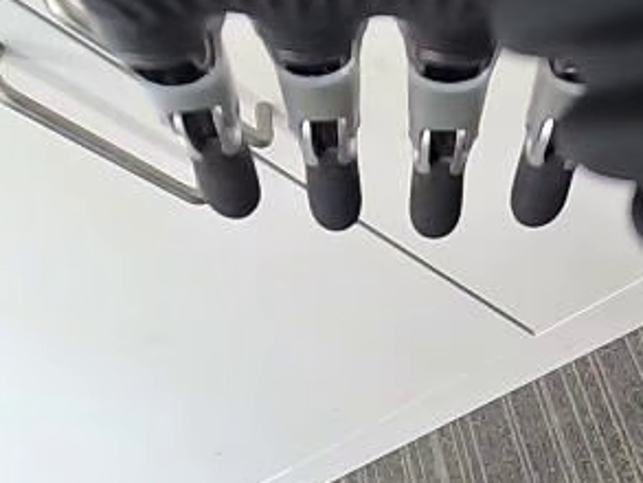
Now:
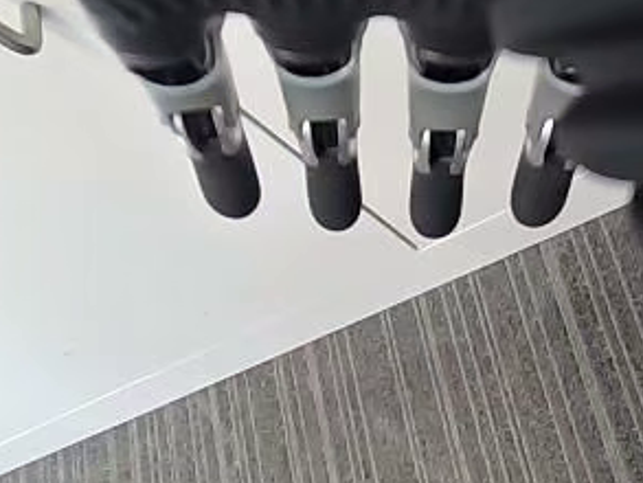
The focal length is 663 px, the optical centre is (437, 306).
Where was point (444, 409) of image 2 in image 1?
out of view
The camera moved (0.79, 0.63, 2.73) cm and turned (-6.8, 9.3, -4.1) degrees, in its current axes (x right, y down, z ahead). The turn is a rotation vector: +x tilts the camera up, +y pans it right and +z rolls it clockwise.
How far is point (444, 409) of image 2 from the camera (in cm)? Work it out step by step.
Same point in image 1: out of view, so can't triangulate
Depth by eye ≈ 71.0 cm
